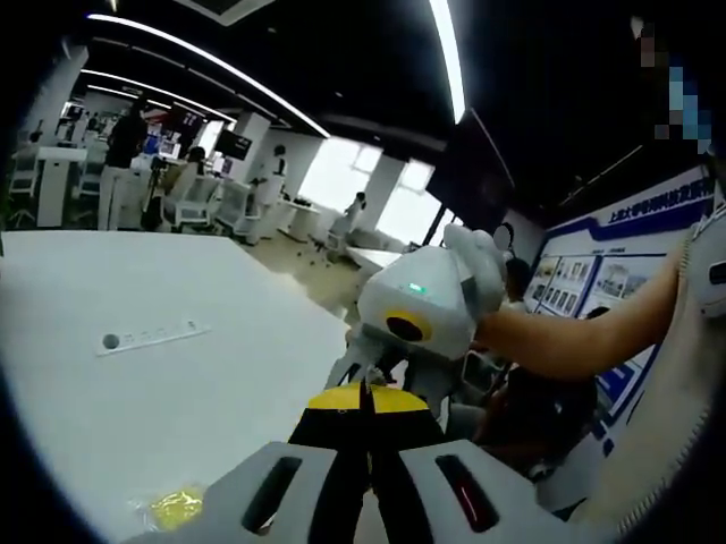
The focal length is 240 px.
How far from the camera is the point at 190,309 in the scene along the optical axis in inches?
18.66

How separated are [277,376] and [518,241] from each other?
4.709m

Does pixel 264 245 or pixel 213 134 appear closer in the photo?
pixel 264 245

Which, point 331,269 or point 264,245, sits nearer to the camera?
point 264,245

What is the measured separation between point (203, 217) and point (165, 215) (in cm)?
49.0

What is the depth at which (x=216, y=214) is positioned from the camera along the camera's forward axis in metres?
2.563

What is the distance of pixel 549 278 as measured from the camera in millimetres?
2796

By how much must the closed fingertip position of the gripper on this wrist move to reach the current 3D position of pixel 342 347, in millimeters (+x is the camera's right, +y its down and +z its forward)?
(-72, 169, 551)

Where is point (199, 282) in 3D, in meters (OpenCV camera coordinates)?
(-0.511, 0.032, 0.598)

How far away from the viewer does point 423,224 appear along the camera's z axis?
4.803 meters

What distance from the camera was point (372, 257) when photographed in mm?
2475

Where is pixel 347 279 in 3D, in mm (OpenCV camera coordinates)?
(-336, 122, 4070)

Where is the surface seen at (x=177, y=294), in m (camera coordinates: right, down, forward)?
(-0.507, 0.059, 0.491)

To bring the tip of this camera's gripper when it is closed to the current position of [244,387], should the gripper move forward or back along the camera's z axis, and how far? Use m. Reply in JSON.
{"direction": "forward", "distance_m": 0.250}

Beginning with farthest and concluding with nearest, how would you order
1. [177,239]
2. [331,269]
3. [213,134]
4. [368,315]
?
[213,134]
[331,269]
[177,239]
[368,315]

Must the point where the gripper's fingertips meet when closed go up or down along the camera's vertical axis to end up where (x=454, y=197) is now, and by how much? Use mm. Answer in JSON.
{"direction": "up", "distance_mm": 306}

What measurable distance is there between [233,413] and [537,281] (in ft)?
13.873

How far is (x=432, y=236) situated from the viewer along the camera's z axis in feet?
3.229

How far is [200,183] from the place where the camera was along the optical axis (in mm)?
1930

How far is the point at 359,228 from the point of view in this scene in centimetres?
510.7

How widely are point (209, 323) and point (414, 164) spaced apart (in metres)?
5.144

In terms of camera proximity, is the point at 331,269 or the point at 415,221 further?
the point at 415,221

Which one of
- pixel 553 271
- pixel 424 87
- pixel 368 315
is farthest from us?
pixel 553 271

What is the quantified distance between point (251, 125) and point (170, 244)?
243.11 inches

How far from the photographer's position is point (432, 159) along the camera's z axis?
4344mm

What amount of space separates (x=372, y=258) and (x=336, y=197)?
330.7cm

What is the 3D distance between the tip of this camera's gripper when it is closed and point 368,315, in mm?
31
